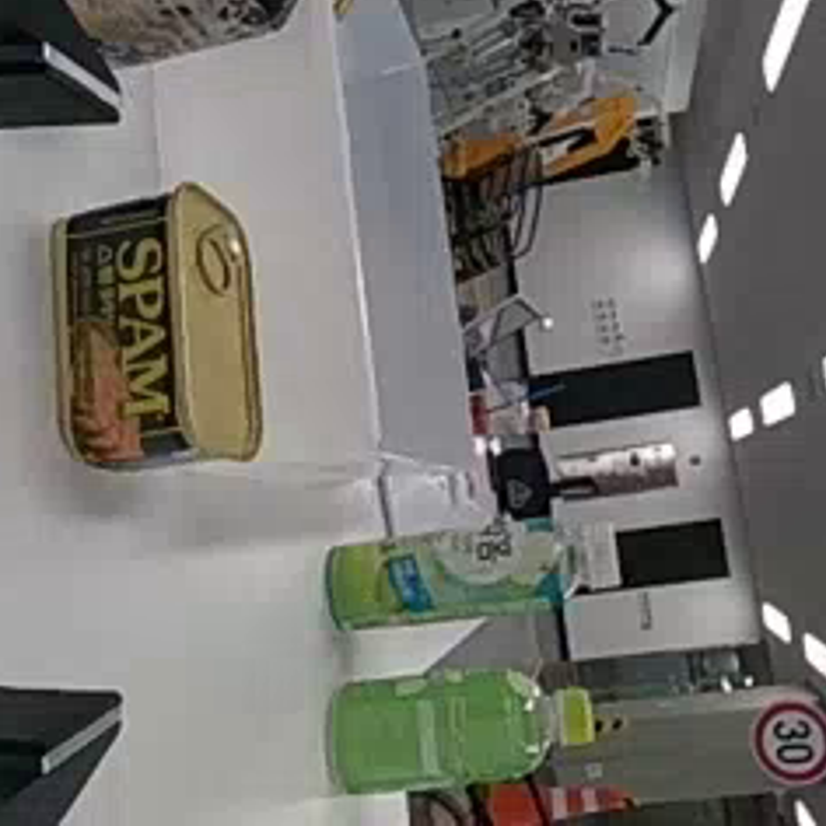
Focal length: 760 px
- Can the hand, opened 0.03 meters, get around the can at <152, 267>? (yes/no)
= no
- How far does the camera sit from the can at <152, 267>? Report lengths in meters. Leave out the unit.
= 0.262
